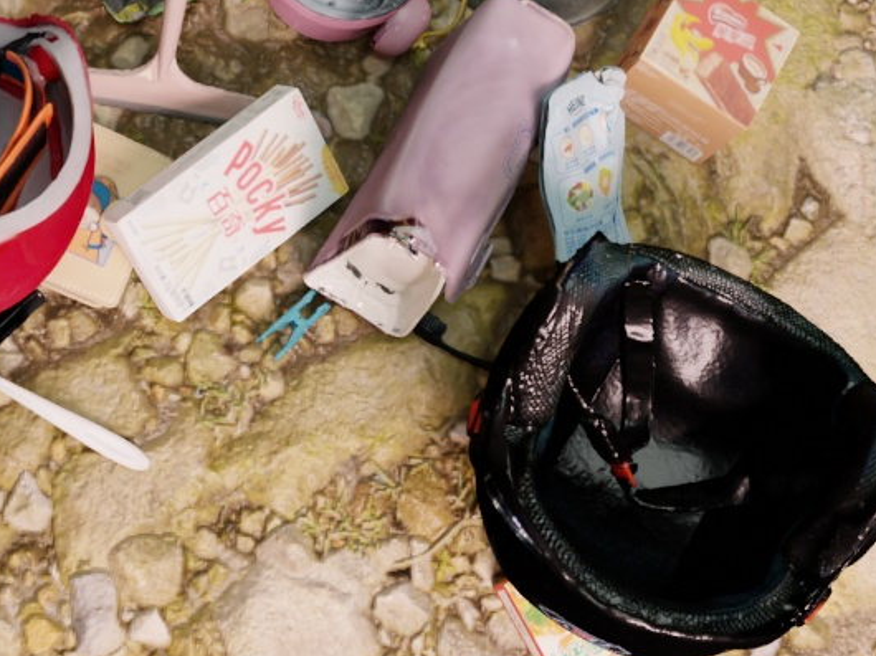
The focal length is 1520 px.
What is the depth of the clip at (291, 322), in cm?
102.4
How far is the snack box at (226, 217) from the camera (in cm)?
100.8
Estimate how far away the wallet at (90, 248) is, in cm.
100.9
